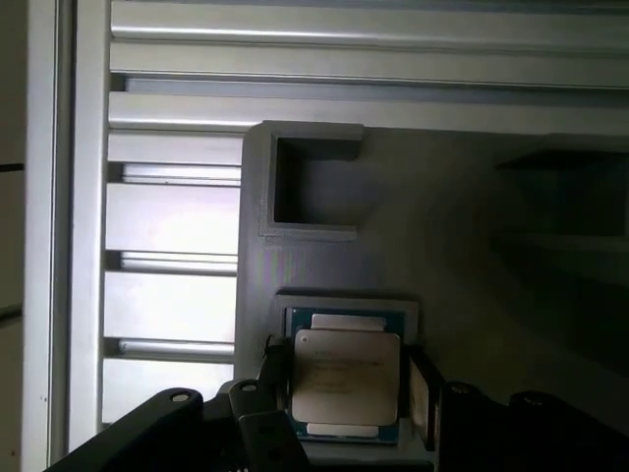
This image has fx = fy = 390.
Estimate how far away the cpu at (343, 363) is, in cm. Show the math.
Actual size ~ 5.8 cm
Opposite edges: (340, 441), (346, 300)
Size in pixels = sqrt((346 - 340)**2 + (441 - 300)**2) = 141 px
Depth = focal length * actual size / size in pixels = 390 * 5.8 / 141 = 16.0 cm
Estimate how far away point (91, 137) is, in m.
0.171
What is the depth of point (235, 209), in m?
0.171
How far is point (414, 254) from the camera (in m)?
0.165
